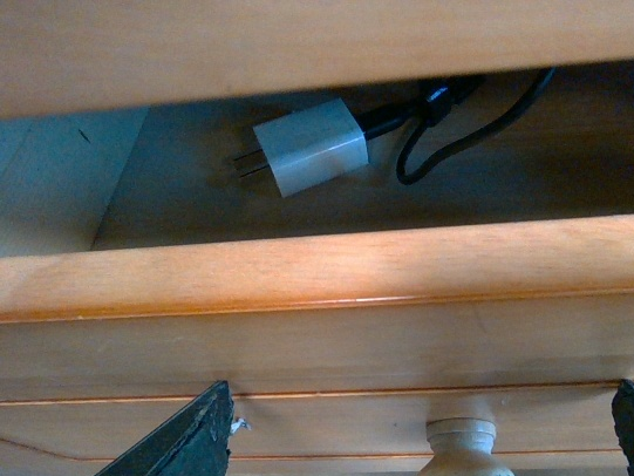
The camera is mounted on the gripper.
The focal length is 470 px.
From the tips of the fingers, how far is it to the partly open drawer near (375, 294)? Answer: 3.7cm, roughly.
